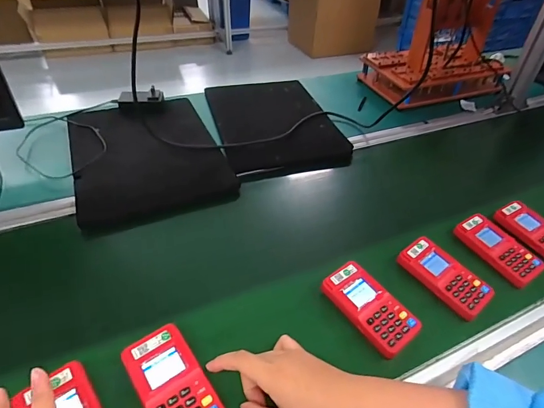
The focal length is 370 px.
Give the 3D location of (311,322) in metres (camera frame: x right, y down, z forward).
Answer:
(0.050, 0.146, 0.456)

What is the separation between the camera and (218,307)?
0.46m

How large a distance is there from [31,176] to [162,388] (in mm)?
460

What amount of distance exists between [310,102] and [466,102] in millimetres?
414

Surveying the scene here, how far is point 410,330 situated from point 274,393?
0.18 metres

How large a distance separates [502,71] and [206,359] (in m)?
1.02

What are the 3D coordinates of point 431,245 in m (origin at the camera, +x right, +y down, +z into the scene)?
(0.236, 0.060, 0.529)

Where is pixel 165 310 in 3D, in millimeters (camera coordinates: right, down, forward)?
(-129, 129, 462)

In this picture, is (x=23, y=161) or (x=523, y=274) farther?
(x=23, y=161)

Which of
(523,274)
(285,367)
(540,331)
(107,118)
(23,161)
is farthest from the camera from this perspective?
(107,118)

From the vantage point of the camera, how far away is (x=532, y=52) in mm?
827

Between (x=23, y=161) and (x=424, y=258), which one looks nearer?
(x=424, y=258)

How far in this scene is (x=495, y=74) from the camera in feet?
3.04

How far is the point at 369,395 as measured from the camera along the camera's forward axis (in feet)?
1.15

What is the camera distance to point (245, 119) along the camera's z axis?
32.29 inches

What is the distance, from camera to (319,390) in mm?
352

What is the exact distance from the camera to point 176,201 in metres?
0.70

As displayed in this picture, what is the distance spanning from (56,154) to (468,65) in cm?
95.9

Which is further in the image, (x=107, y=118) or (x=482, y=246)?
(x=107, y=118)

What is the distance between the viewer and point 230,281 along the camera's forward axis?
0.48 metres

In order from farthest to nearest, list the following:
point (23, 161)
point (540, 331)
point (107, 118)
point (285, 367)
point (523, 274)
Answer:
point (107, 118)
point (23, 161)
point (523, 274)
point (540, 331)
point (285, 367)

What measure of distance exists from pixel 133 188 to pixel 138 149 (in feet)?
0.23

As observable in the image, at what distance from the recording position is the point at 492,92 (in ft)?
3.02
